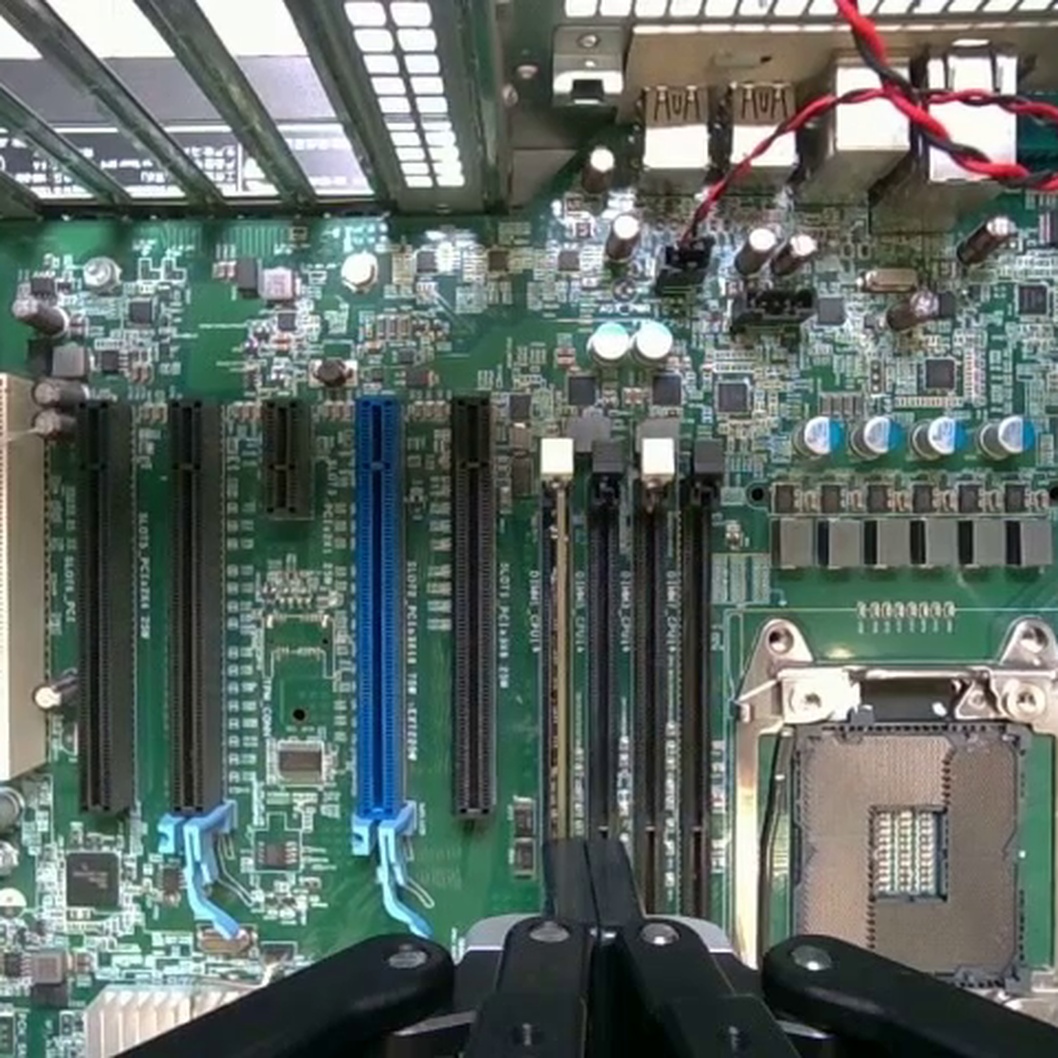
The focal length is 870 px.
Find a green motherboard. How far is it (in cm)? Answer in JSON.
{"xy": [316, 662], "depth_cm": 19.7}
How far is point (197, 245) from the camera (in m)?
0.197
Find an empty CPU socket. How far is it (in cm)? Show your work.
Location: (909, 827)
Edge pixels: (800, 847), (1016, 854)
Apparent size = sqrt((1016 - 800)^2 + (854 - 847)^2) = 216 px
Real size ≈ 4.9 cm
Distance from the camera = focal length * real size / apparent size = 870 * 4.9 / 216 = 19.7 cm
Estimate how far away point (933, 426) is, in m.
0.188
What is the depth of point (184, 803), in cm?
18.9
